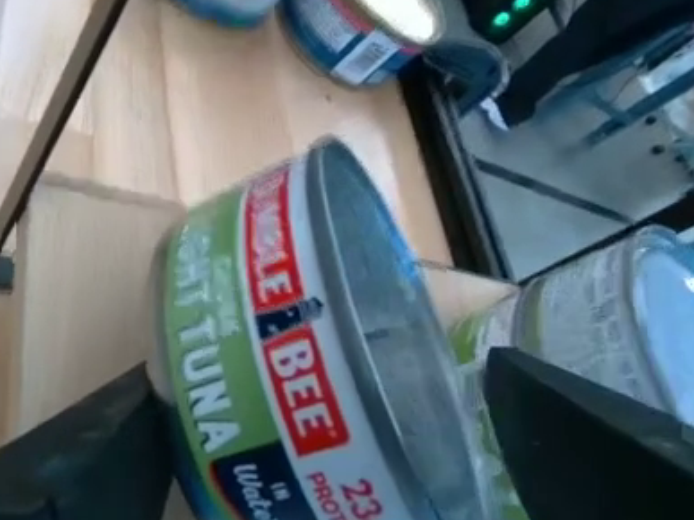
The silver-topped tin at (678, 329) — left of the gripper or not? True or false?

False.

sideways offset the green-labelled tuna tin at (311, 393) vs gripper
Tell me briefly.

Roughly 0.5 cm left.

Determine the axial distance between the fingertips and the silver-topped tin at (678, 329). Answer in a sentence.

It's 4.0 cm.

